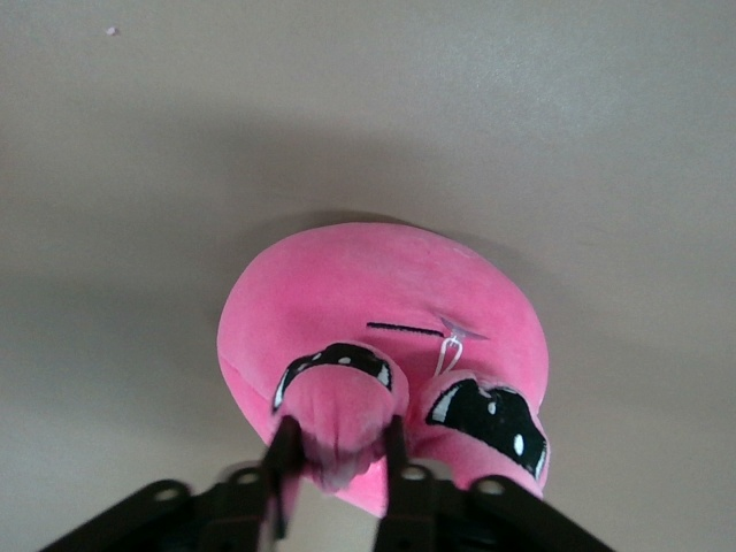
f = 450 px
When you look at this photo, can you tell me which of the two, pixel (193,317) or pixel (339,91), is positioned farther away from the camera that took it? pixel (193,317)
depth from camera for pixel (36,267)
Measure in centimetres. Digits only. 33.6
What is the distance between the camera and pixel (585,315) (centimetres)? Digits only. 31.0
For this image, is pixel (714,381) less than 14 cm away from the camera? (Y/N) N
